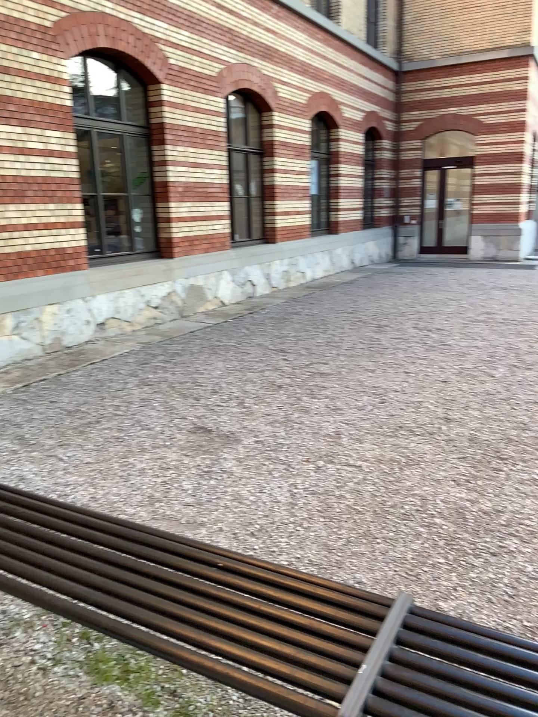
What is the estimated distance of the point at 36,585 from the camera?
1903mm

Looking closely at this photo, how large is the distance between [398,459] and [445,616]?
2.21 m

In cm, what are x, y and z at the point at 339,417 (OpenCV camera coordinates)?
(56, 52, 467)

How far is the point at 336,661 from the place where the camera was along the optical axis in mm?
1554

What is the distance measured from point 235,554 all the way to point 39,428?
2.99 m

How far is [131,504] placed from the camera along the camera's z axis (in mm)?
3400

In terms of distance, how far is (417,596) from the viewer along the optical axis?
8.33 ft

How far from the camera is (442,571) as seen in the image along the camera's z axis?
2703 millimetres

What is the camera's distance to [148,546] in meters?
2.12

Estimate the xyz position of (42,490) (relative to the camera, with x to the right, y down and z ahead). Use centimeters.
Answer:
(-135, 84, 356)

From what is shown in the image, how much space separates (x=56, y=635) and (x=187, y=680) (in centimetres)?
61

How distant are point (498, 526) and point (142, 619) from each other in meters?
2.05

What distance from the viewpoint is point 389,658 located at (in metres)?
1.57

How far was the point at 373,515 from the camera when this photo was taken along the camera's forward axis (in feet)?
10.5

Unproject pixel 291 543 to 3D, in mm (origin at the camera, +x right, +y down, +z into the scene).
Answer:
(118, 965, 2973)

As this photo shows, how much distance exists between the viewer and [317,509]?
10.8 ft

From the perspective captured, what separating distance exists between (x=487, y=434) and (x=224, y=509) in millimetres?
2030
